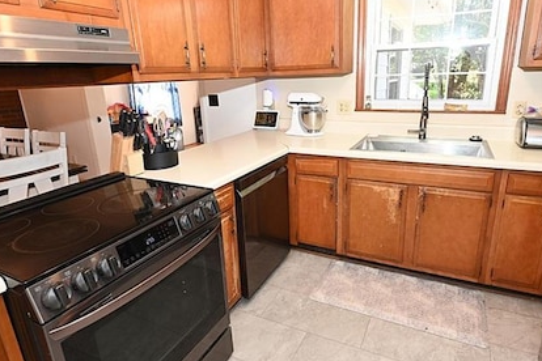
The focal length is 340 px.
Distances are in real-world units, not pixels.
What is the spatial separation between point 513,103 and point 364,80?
1.05m

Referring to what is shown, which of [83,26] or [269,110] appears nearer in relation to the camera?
[83,26]

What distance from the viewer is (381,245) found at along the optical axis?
7.64 feet

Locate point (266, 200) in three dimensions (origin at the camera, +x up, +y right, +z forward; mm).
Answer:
(-128, -23, 2179)

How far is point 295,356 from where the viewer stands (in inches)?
69.4

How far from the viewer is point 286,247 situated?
8.35ft

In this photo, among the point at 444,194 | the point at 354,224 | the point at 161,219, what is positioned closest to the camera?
the point at 161,219

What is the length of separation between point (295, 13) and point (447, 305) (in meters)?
2.27

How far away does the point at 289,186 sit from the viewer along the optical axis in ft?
8.18

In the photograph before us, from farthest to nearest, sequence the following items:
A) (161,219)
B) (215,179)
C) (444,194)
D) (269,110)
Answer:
1. (269,110)
2. (444,194)
3. (215,179)
4. (161,219)

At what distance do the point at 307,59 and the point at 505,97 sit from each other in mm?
1426

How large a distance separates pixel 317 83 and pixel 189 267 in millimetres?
1978

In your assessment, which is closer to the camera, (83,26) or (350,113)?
(83,26)

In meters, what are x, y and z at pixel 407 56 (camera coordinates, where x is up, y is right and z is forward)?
(0.96, 1.06, 2.51)

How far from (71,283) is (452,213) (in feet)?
6.54

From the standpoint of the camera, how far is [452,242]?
2099 mm

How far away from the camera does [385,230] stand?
229cm

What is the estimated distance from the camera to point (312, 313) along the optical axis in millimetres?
2050

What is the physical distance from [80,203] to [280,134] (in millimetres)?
1707

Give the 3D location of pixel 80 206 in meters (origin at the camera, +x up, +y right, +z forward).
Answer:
(-0.10, -0.79, 1.45)

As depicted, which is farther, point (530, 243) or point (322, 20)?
point (322, 20)

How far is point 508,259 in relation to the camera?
1.98 metres

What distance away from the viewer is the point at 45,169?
7.47ft
